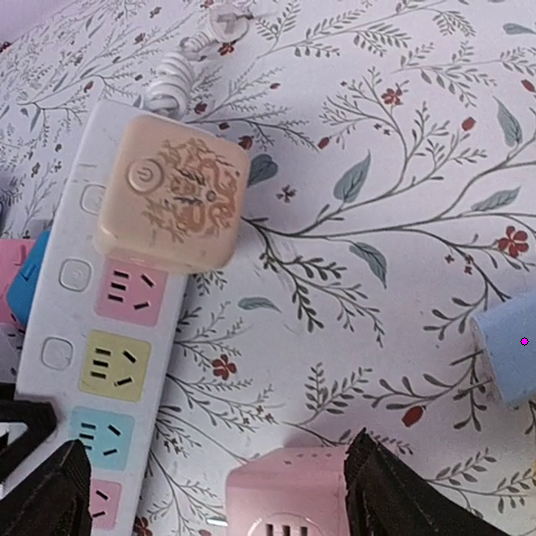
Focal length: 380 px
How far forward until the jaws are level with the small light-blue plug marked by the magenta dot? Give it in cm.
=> Measured along the approach axis, the fingertips are short of the small light-blue plug marked by the magenta dot by 2.4 centimetres.
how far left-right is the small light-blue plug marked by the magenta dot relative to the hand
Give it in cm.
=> Centering the tool tip on the small light-blue plug marked by the magenta dot calls for a sideways translation of 11.7 centimetres to the right.
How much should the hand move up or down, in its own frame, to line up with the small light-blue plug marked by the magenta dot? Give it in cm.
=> In the gripper's own frame, the small light-blue plug marked by the magenta dot's up/down displacement from the approach line is 1.5 centimetres up.
